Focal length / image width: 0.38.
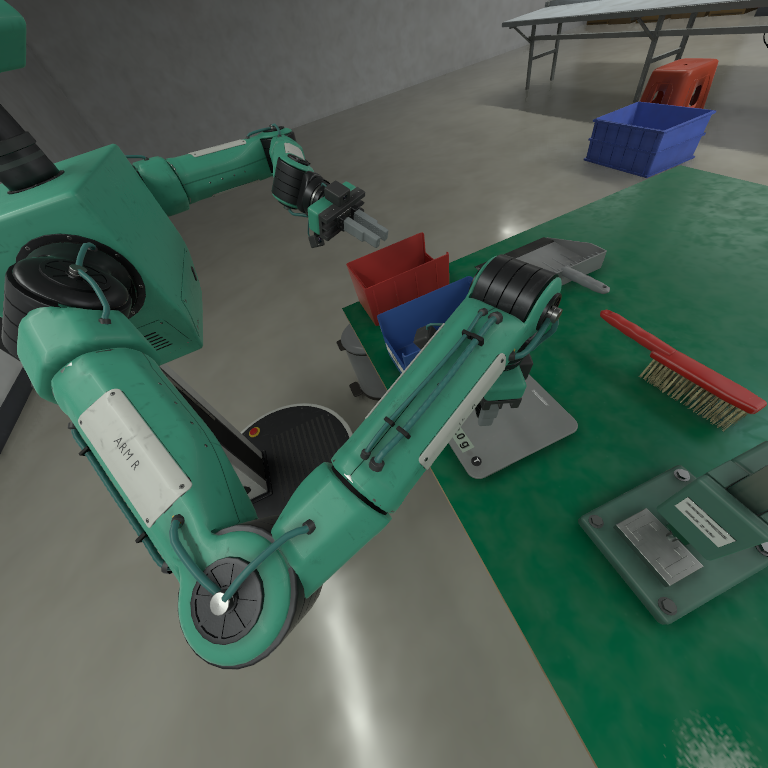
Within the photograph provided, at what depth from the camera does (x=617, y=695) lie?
1.221 feet

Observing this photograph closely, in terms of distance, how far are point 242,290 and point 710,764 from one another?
3009mm

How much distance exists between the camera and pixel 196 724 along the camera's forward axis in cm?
99.9

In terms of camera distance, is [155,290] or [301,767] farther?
[301,767]

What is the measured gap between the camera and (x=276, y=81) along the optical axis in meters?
5.709

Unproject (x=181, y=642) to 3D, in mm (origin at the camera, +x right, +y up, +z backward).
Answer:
(-729, -931, -1147)

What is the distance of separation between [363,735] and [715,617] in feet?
3.278

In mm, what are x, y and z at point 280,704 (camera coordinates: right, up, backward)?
(-321, -994, -989)

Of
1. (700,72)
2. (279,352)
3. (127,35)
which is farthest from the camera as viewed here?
(127,35)

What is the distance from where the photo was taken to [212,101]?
5578 millimetres

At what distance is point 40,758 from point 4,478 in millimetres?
1513

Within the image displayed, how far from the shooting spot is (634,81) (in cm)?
393.3

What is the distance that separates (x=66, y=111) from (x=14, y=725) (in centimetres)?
727.5

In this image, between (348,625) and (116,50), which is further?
(116,50)

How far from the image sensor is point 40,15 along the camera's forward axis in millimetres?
4406

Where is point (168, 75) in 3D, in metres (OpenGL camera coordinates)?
(-3.513, 5.028, -5.194)

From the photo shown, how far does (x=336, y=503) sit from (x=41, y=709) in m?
1.760

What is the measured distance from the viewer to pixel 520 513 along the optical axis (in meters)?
0.513

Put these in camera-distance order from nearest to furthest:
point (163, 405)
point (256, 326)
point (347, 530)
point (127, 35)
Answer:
point (347, 530) → point (163, 405) → point (256, 326) → point (127, 35)

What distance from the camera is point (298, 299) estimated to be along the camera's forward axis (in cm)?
239.5

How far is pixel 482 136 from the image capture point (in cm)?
380.0

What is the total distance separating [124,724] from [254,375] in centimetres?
148.5

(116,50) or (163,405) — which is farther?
(116,50)
